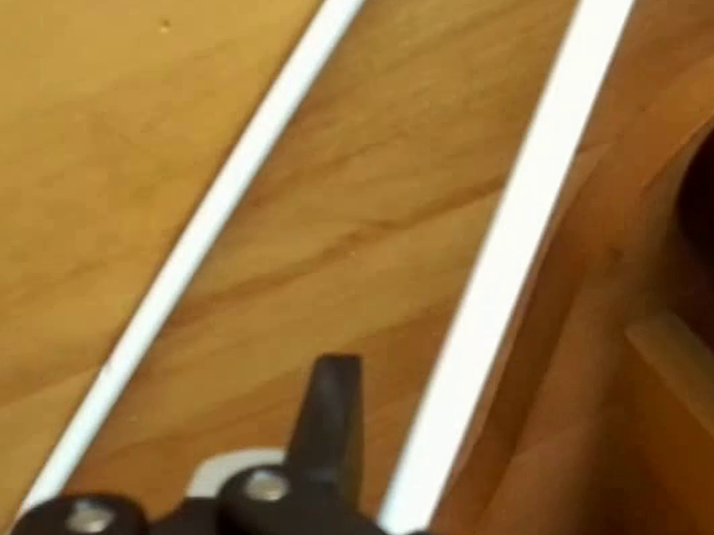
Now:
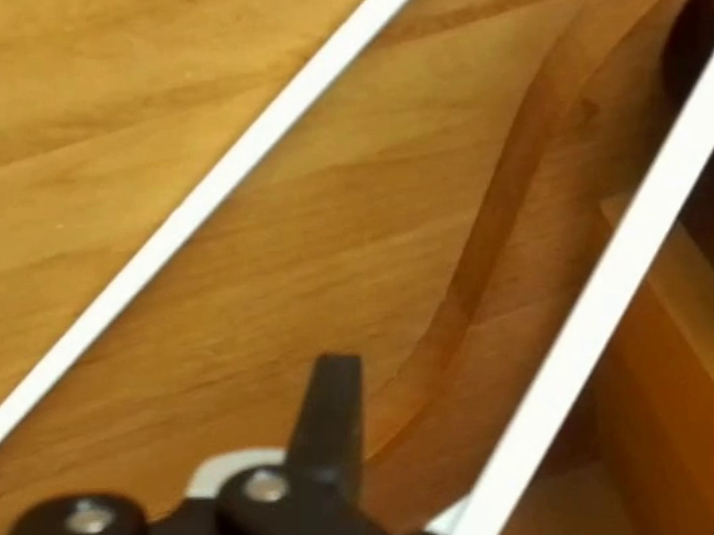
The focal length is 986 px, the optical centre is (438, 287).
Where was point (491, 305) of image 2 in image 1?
[532, 437]
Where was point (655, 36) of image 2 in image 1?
[669, 185]
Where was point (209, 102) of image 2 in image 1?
[271, 290]
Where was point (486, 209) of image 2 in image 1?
[518, 348]
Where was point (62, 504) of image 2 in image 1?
on the gripper
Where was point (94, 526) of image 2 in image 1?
on the gripper
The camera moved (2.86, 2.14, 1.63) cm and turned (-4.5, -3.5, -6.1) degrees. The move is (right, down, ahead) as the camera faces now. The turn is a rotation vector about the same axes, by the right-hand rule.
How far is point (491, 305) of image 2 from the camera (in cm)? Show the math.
Same point in image 1: (532, 437)
Lens distortion: small
With the camera's turn undone = (532, 437) rotated by (4.5, 3.5, 6.1) degrees = (580, 372)
Parallax in x = 580 - 491 = 89 px
Pixels from centre = 580 - 438 = 142 px
Depth = (focal length * move right - pixels from centre * move ahead) / parallax = (986 * 2.86 - 142 * 1.63) / 89 = (2819.96 - 231.46) / 89 = 2588.5 / 89 = 29.1 cm
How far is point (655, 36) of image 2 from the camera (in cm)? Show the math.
Same point in image 1: (669, 185)
Lens distortion: small
With the camera's turn undone = (669, 185) rotated by (4.5, 3.5, 6.1) degrees = (750, 133)
Parallax in y = 133 - 36 = 97 px
Pixels from centre = 133 - 287 = -154 px
Depth = (focal length * move down - pixels from centre * move ahead) / parallax = (986 * 2.14 - (-154) * 1.63) / 97 = (2110.04 - (-251.02)) / 97 = 2361.06 / 97 = 24.3 cm
